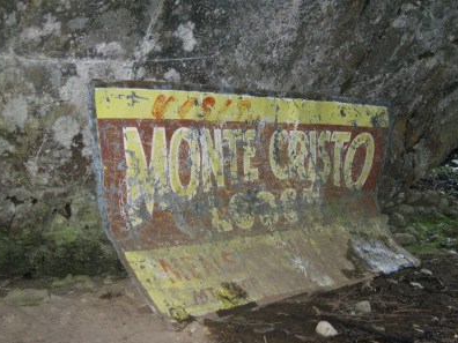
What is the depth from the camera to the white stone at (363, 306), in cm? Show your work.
Edge pixels: (354, 307), (371, 307)
Physical size across the view ≈ 8.7 cm
Apparent size = 371 - 354 = 17 px
Focal length ≈ 520 px
Distance from the camera = focal length * physical size / apparent size = 520 * 8.7 / 17 = 266.1 cm
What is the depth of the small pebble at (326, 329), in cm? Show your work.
Edge pixels: (315, 331), (337, 331)
Physical size across the view ≈ 10.1 cm
Apparent size = 337 - 315 = 22 px
Distance from the camera = focal length * physical size / apparent size = 520 * 10.1 / 22 = 238.7 cm
